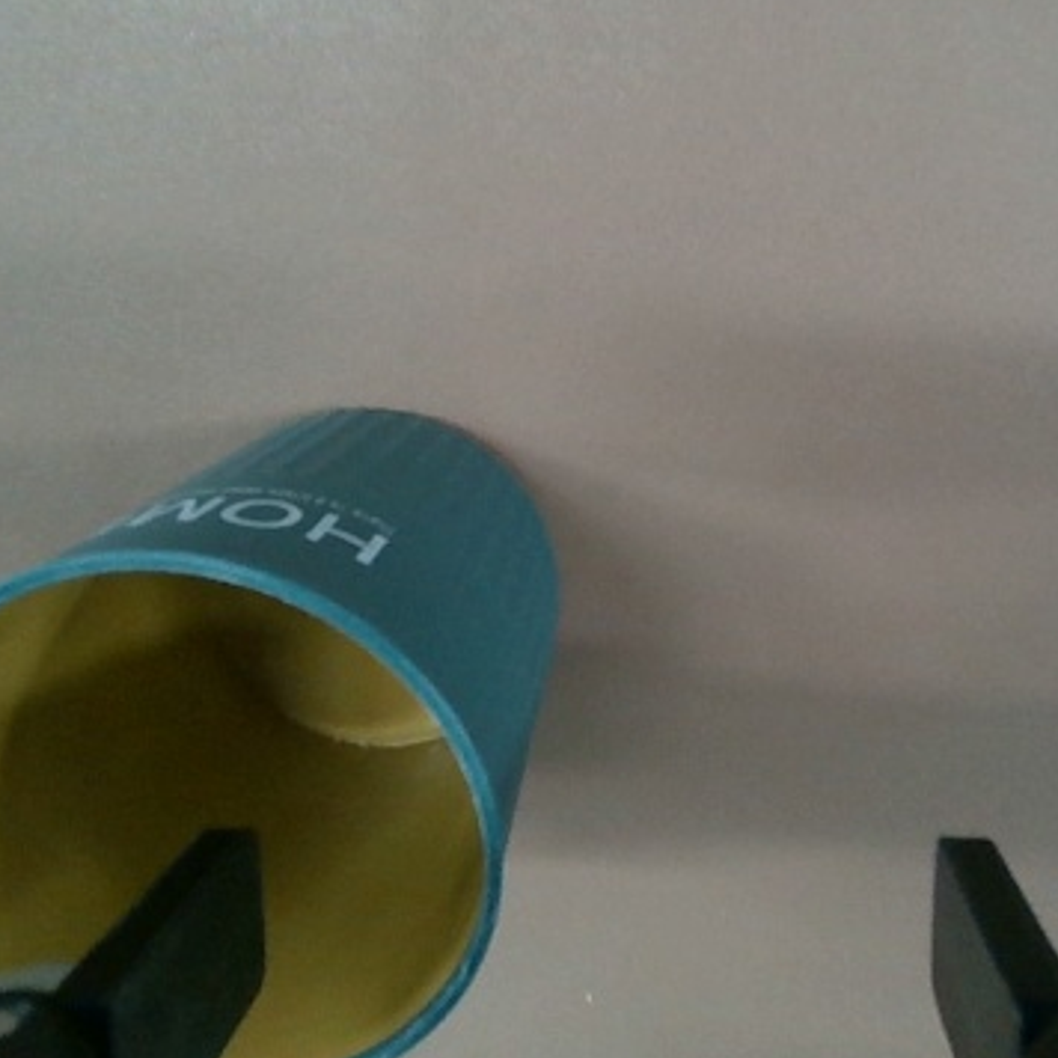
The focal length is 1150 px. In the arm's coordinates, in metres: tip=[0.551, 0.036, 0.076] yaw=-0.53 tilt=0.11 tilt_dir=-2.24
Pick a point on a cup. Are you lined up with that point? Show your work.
Cup: pixel (298, 649)
Going straight down, the gripper lands at: (635, 643)
Offset right in the image ≈ -0.071 m
Offset up in the image ≈ 0.000 m
Image right, in the arm's axes = (cos(yaw), sin(yaw)) = (cos(-0.53), sin(-0.53)) = (0.863, -0.506)
Image up, in the arm's axes = (-sin(yaw), cos(yaw)) = (0.506, 0.863)
Move = offset right · image right + offset up · image up = -0.071 · (0.863, -0.506) + 0.000 · (0.506, 0.863) = (-0.061, 0.036) m
New position = tip + move = (0.551, 0.036) + (-0.061, 0.036) = (0.490, 0.072) m
Length of the move = √((-0.061)² + 0.036²) = 0.071 m
Lined up (within 0.02 m)? 0.071 ≥ 0.02, so no
